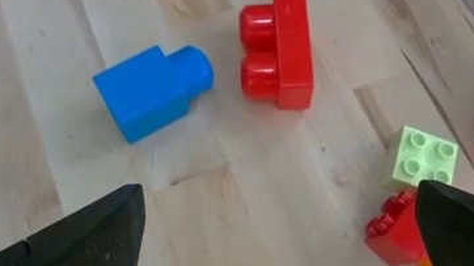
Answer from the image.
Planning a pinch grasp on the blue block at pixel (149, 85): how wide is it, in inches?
1.6 inches
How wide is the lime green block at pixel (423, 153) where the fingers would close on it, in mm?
34 millimetres
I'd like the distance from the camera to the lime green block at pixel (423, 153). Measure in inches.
8.9 inches
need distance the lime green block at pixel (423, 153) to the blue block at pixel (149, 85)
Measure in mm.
148 millimetres
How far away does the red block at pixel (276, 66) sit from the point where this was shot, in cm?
22.9 centimetres
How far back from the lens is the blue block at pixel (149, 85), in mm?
216 millimetres
